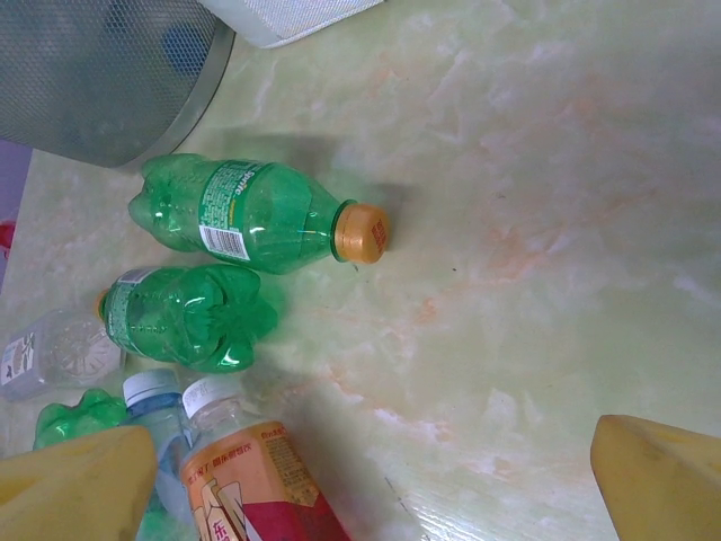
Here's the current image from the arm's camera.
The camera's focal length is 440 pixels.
Should the robot move its gripper left or right to line up with the white cap seen at (208, 389)? -> Left.
Does the orange-capped green bottle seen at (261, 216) need to move down or up in the image so that it reaches the white cap seen at (208, 389)? -> Down.
In which horizontal direction in the image should the gripper be moved to line up with the orange-capped green bottle? -> Left.
